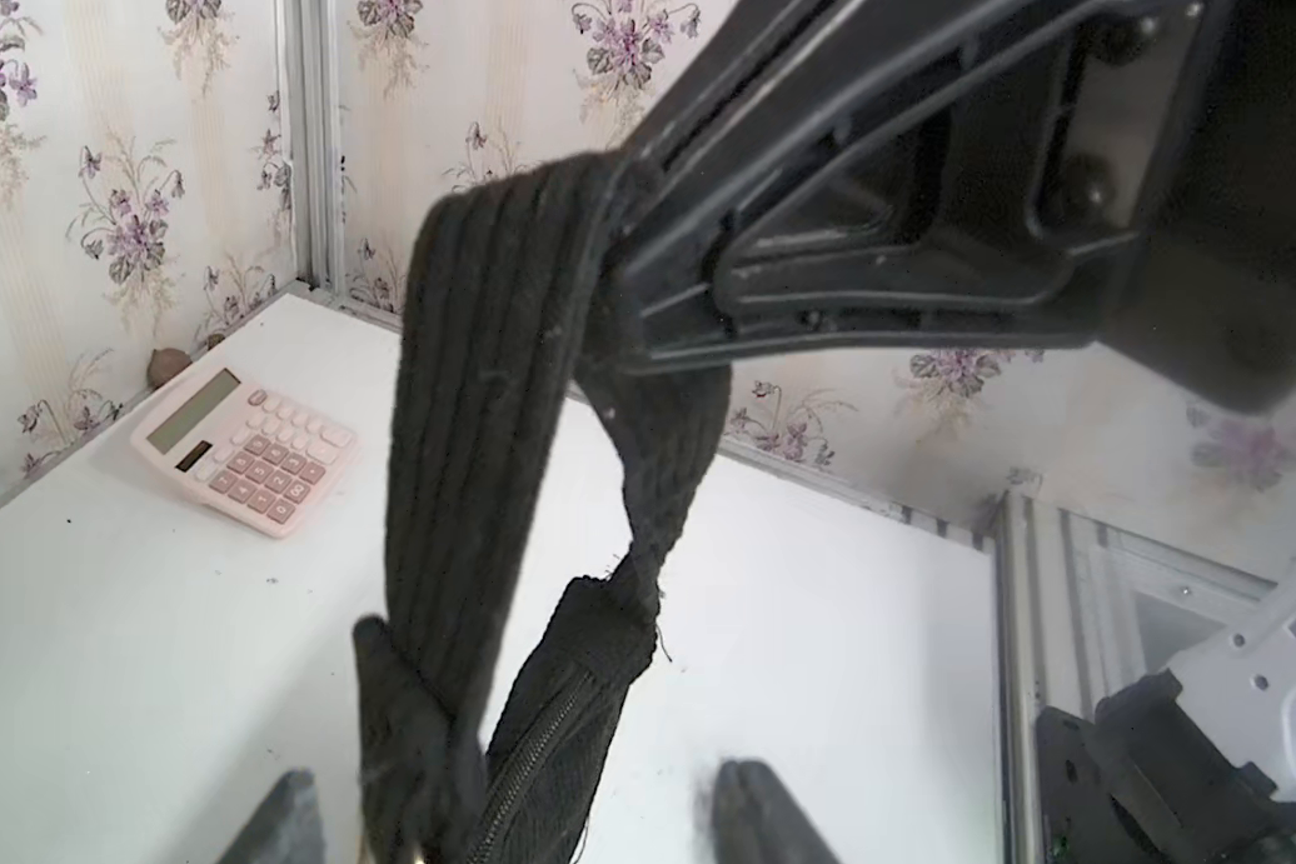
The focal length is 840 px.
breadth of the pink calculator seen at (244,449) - 15 cm.
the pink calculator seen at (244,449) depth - 67 cm.
